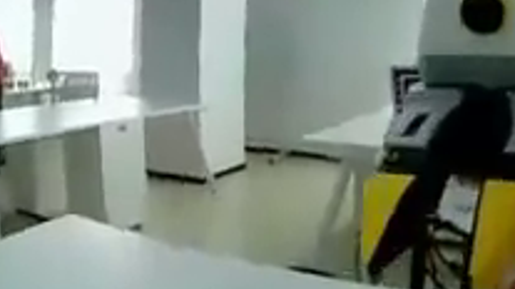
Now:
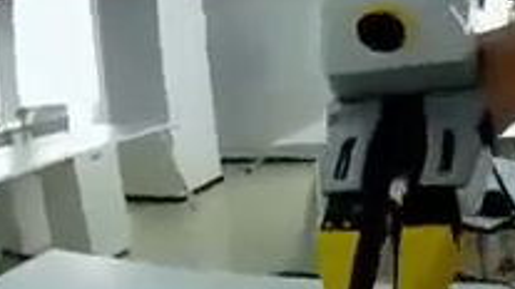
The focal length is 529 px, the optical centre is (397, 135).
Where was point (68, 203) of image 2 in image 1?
[89, 170]
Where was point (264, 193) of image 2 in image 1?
[286, 186]
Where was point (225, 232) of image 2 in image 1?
[242, 220]
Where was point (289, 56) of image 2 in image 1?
[327, 53]
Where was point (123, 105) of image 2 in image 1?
[154, 81]
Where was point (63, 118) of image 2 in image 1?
[93, 85]
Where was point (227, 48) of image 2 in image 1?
[265, 38]
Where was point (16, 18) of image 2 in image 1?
out of view
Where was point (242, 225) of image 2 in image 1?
[260, 215]
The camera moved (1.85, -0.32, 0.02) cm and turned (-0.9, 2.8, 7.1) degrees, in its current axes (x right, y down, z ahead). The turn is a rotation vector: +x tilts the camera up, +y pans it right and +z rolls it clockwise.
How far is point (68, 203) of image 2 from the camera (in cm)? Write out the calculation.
Match in image 1: (89, 170)
Lens distortion: too large to triangulate
Depth ≈ 280.7 cm
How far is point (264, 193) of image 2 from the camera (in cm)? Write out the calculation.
Match in image 1: (286, 186)
Lens distortion: small
Without the rotation = (286, 186) rotated by (0.9, -2.8, -7.1) degrees = (266, 193)
Shift in x = 266 - 264 = 2 px, too small to triangulate
Depth ≈ 429.9 cm
